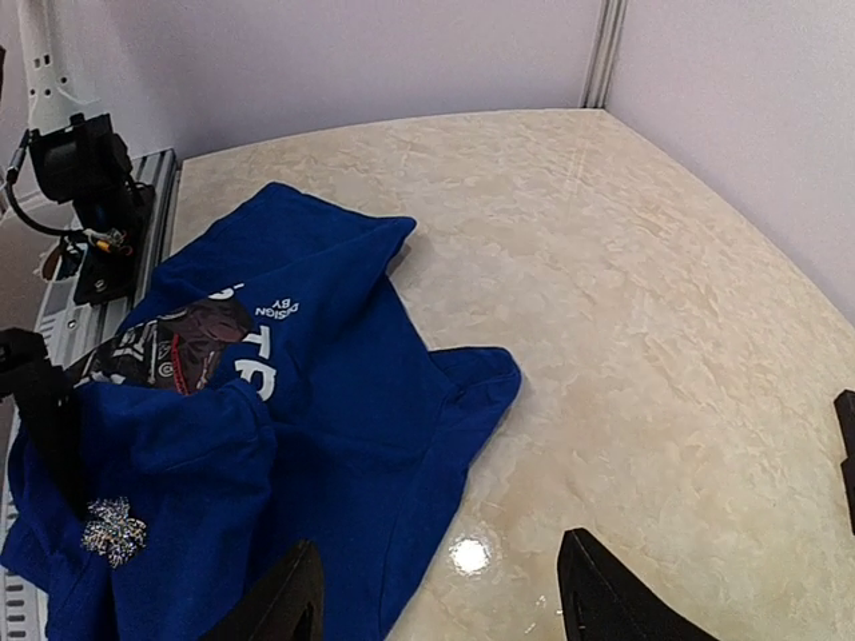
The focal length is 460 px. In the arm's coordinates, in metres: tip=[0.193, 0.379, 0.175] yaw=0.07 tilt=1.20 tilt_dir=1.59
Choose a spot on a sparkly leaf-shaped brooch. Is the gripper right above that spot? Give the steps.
Sparkly leaf-shaped brooch: at (114, 534)
Where the gripper would land: (405, 624)
Error right in the image ≈ -0.158 m
Error up in the image ≈ 0.022 m
Image right, in the arm's axes = (cos(yaw), sin(yaw)) = (cos(0.07), sin(0.07)) = (0.998, 0.070)
Image up, in the arm's axes = (-sin(yaw), cos(yaw)) = (-0.070, 0.998)
Move = error right * image right + error up * image up = -0.158 * (0.998, 0.070) + 0.022 * (-0.070, 0.998) = (-0.159, 0.011) m
New position = tip + move = (0.193, 0.379) + (-0.159, 0.011) = (0.034, 0.390) m
Length of the move = sqrt((-0.159)^2 + 0.011^2) = 0.159 m
Lined up (within 0.02 m)? 0.159 >= 0.02, so no
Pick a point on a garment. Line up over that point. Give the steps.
Garment: at (366, 433)
Where the gripper would land: (405, 624)
Error right in the image ≈ -0.026 m
Error up in the image ≈ 0.118 m
Image right, in the arm's axes = (cos(yaw), sin(yaw)) = (cos(0.07), sin(0.07)) = (0.998, 0.070)
Image up, in the arm's axes = (-sin(yaw), cos(yaw)) = (-0.070, 0.998)
Move = error right * image right + error up * image up = -0.026 * (0.998, 0.070) + 0.118 * (-0.070, 0.998) = (-0.034, 0.116) m
New position = tip + move = (0.193, 0.379) + (-0.034, 0.116) = (0.159, 0.495) m
Length of the move = sqrt((-0.034)^2 + 0.116^2) = 0.121 m
Lined up before the move (within 0.02 m)? 0.121 >= 0.02, so no
